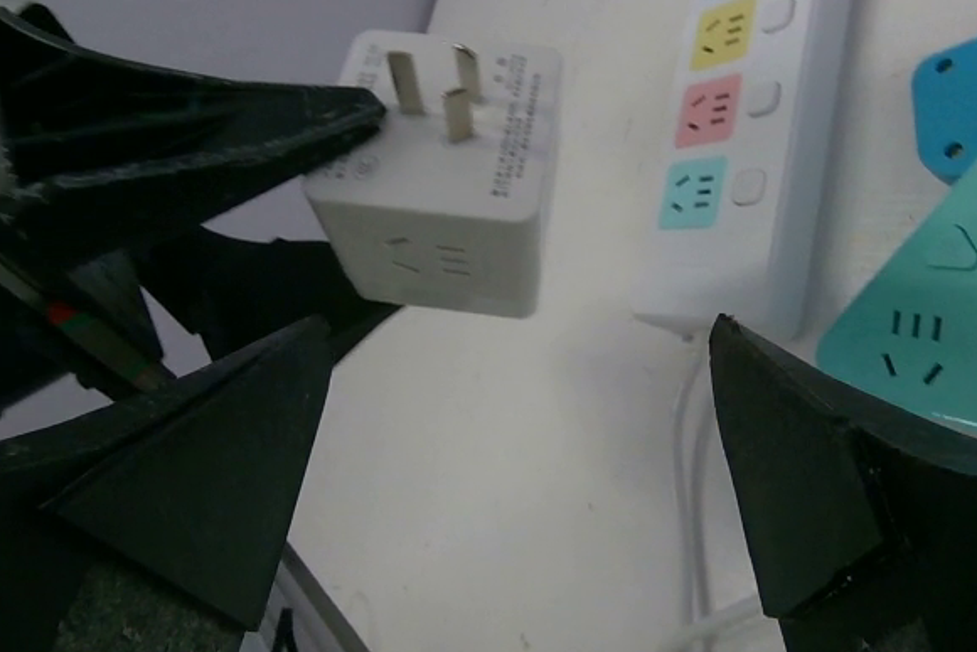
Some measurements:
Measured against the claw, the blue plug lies right.
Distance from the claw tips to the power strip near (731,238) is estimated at 16.2cm.
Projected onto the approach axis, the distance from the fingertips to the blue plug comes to 11.9cm.
